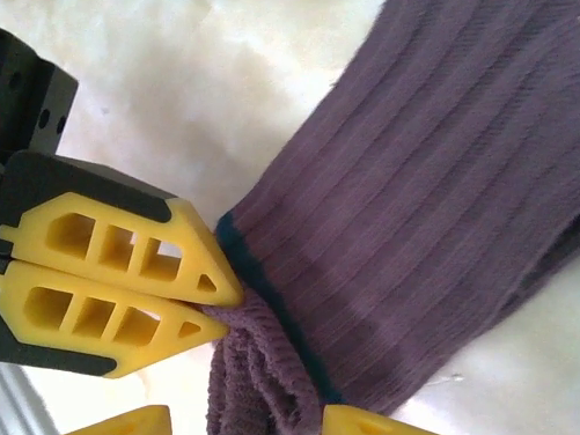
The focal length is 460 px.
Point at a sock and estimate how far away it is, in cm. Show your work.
Location: (448, 176)
Endpoints: (297, 131), (527, 296)
Size in the image = √((527 − 297)² + (296 − 131)²) = 283 px
True size ≈ 8.5 cm
Depth = focal length × true size / size in the image = 460 × 8.5 / 283 = 13.8 cm
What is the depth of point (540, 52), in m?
0.111
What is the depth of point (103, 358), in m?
0.122
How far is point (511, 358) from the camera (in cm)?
11.9
